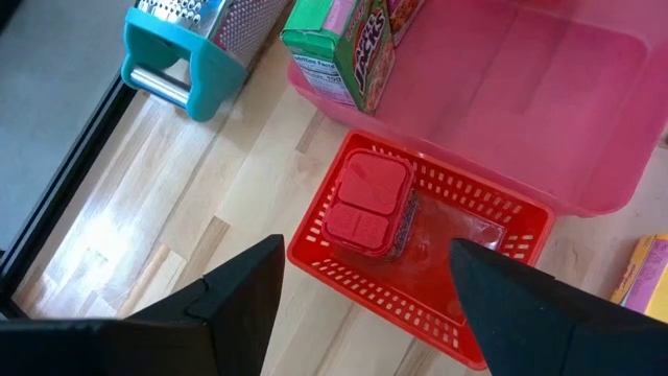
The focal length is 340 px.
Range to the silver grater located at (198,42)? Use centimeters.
I'd say 29.4 cm.
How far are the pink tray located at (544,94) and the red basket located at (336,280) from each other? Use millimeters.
The distance is about 233 mm.
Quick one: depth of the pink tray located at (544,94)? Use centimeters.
About 28.5 cm from the camera.
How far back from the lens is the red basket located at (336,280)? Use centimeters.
About 24.2 cm from the camera.
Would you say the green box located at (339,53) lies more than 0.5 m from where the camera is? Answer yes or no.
No
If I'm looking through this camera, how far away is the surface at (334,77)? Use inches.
9.3 in, roughly.
